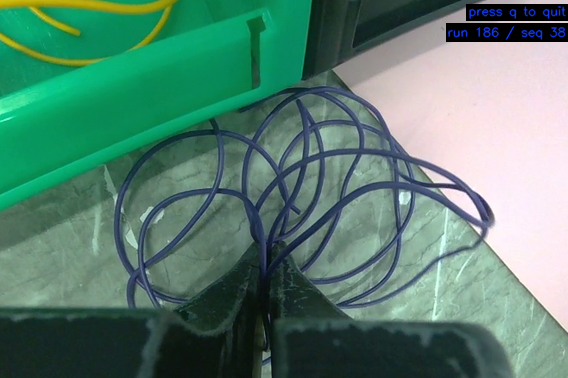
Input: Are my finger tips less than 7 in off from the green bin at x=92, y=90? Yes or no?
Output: yes
